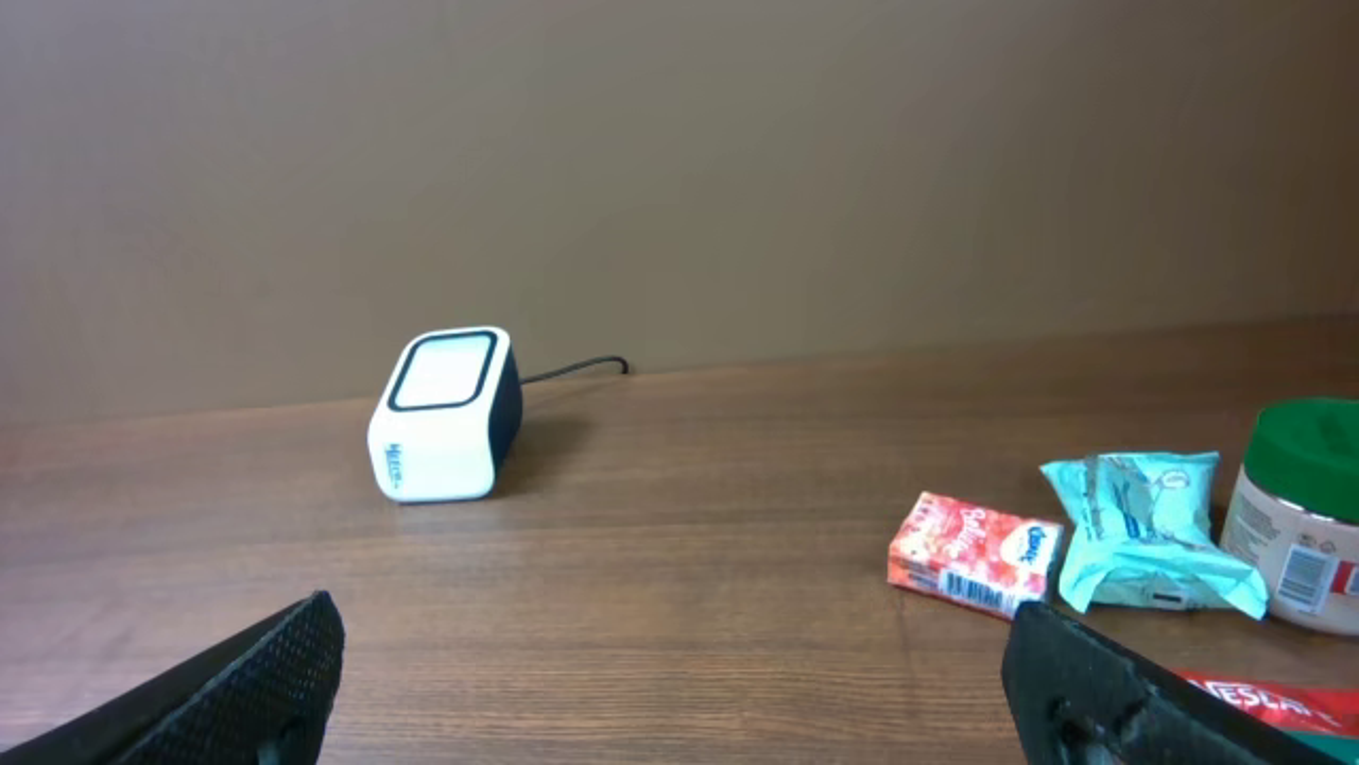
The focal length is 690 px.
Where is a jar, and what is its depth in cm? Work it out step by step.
Location: (1289, 532)
Edge pixels: (1289, 402), (1289, 619)
Apparent size = 619 - 402 = 217 px
Real size ≈ 9.5 cm
Depth = focal length * real size / apparent size = 690 * 9.5 / 217 = 30.2 cm
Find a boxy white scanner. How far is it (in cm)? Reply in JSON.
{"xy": [451, 406], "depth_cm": 48.3}
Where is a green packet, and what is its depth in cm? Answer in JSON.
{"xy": [1143, 559], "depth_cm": 30.4}
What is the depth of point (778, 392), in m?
0.581
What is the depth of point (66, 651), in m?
0.400
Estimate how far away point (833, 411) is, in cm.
53.8
